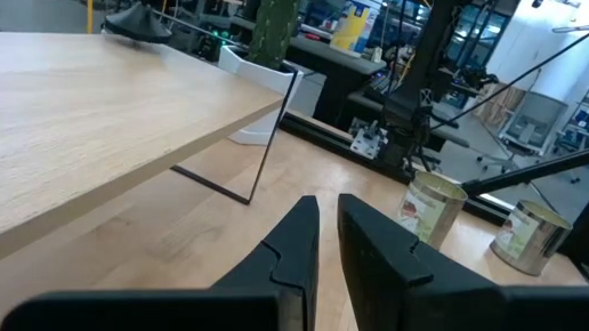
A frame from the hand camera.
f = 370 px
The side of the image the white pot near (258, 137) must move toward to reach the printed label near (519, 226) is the right.
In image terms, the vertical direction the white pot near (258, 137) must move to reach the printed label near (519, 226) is down.
